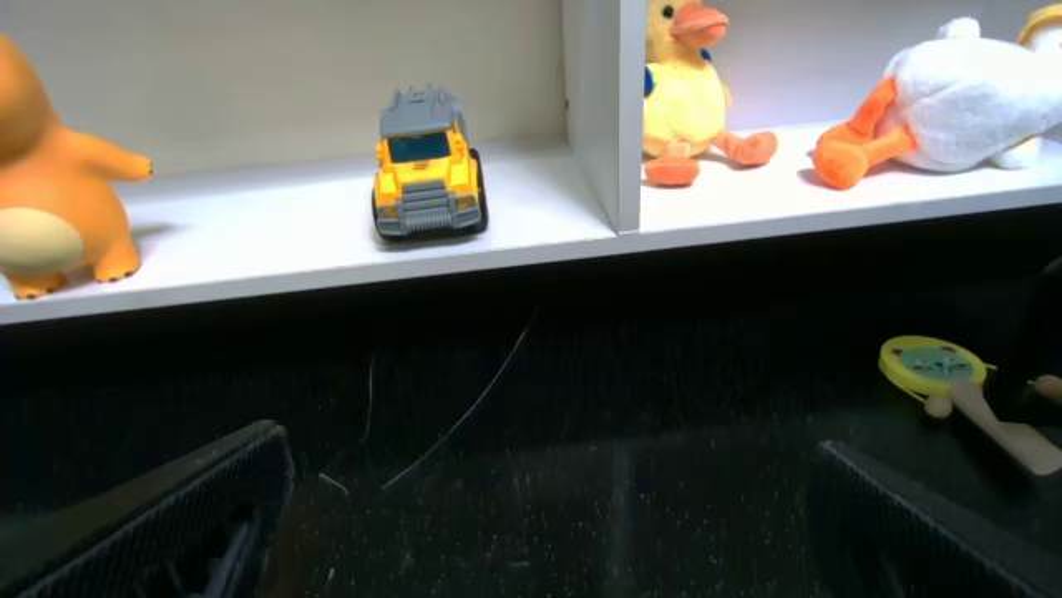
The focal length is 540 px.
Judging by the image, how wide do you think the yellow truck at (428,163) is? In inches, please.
approx. 2.1 inches

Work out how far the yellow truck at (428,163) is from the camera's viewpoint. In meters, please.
approx. 0.286 meters

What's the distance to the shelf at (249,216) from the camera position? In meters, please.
approx. 0.365 meters

